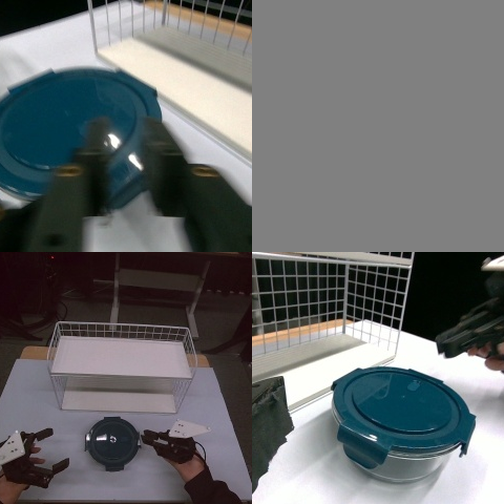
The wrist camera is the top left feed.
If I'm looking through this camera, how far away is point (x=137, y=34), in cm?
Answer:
43 centimetres
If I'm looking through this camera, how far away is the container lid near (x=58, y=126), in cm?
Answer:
17 centimetres
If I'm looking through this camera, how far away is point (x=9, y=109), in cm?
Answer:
19 centimetres
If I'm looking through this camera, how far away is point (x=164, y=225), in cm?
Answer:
19 centimetres
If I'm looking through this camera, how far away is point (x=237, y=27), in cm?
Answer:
43 centimetres
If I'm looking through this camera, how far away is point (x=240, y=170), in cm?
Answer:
22 centimetres
